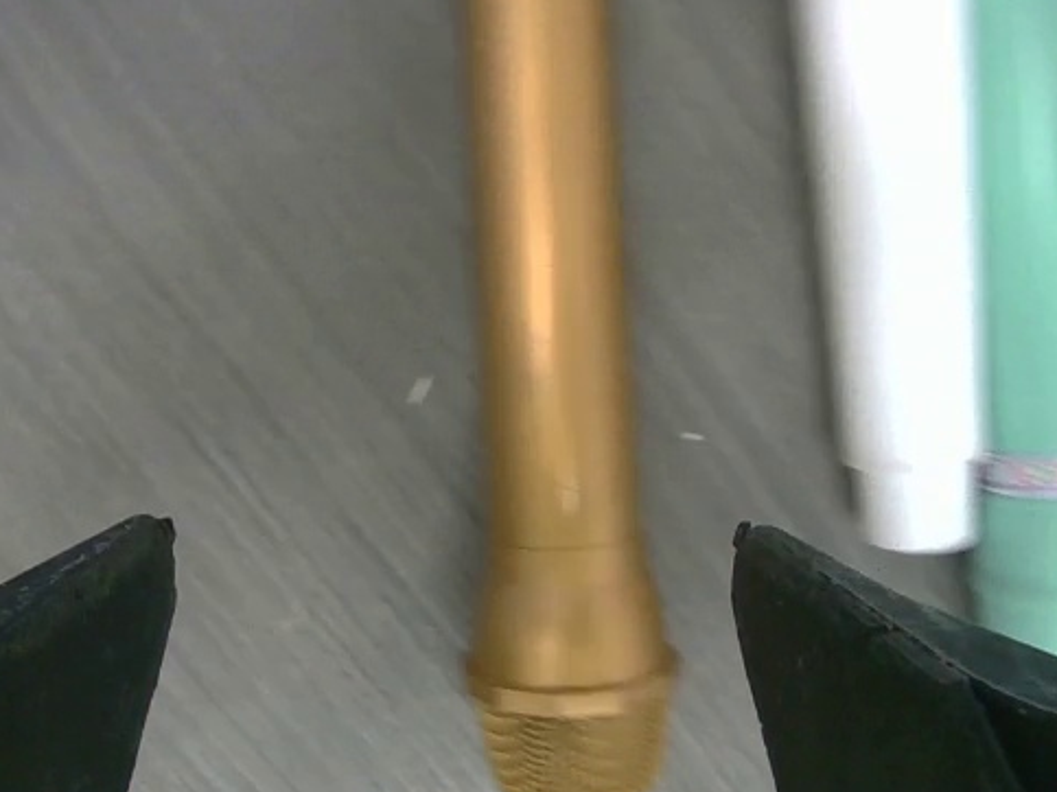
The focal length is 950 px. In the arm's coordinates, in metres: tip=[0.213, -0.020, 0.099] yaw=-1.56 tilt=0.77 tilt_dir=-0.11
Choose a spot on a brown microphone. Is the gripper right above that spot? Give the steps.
Brown microphone: at (572, 661)
Spot straight below the gripper: (416, 471)
Offset right in the image ~ 0.030 m
Offset up in the image ~ -0.034 m
Image right, in the arm's axes = (cos(yaw), sin(yaw)) = (cos(-1.56), sin(-1.56)) = (0.011, -1.000)
Image up, in the arm's axes = (-sin(yaw), cos(yaw)) = (1.000, 0.011)
Move = offset right * image right + offset up * image up = 0.030 * (0.011, -1.000) + (-0.034) * (1.000, 0.011) = (-0.034, -0.030) m
New position = tip + move = (0.213, -0.020) + (-0.034, -0.030) = (0.179, -0.050) m
Length of the move = sqrt((-0.034)**2 + (-0.030)**2) = 0.045 m
Lined up (within 0.02 m)? 0.045 >= 0.02, so no
